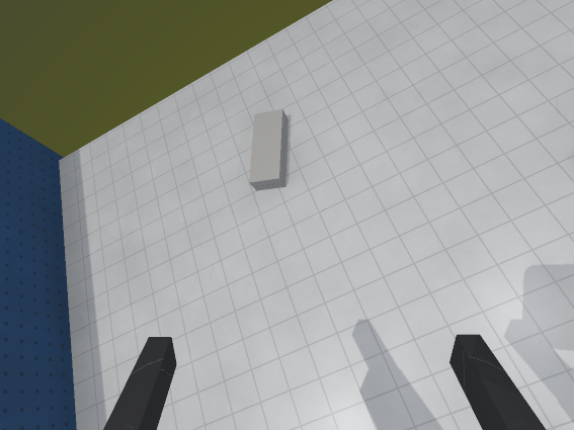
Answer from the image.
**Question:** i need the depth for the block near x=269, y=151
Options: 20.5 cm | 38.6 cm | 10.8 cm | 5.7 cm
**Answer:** 38.6 cm

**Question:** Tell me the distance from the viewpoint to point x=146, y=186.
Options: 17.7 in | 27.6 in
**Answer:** 17.7 in

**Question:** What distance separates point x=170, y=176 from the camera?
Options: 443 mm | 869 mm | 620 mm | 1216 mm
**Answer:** 443 mm

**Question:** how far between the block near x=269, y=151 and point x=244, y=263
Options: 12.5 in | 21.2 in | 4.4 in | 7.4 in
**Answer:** 4.4 in

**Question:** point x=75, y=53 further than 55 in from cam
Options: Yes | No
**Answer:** Yes

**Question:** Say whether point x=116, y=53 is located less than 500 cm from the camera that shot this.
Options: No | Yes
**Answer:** Yes

